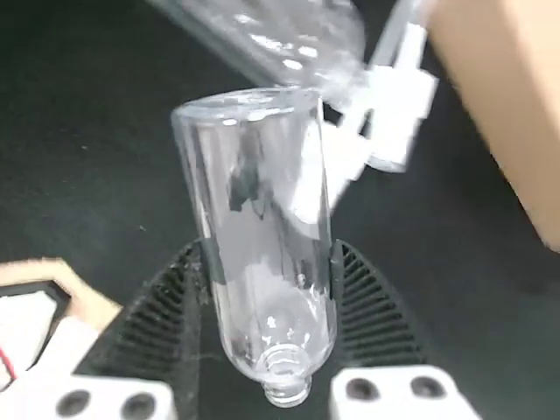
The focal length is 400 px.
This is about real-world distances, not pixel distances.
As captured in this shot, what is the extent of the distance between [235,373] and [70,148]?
0.143 meters

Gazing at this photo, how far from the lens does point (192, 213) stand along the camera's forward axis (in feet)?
0.606

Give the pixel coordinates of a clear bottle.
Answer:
[263,227]

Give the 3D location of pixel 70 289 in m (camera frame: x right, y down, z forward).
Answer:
(-0.095, 0.039, 0.186)

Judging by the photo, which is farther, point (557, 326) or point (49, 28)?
point (557, 326)

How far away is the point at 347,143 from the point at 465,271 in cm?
11.2

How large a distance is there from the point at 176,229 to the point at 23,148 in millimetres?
71

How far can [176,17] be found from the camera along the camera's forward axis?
0.523 ft

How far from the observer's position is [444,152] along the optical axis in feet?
0.640

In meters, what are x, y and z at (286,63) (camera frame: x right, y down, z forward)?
(0.005, -0.059, 0.166)

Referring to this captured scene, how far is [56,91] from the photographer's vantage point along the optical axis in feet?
0.527

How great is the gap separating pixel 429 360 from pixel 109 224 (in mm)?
147

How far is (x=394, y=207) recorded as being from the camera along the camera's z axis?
0.204 m

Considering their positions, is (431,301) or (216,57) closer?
(216,57)

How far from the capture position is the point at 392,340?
0.090m

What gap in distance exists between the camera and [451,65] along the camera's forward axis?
0.180 metres

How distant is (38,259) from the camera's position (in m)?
0.180
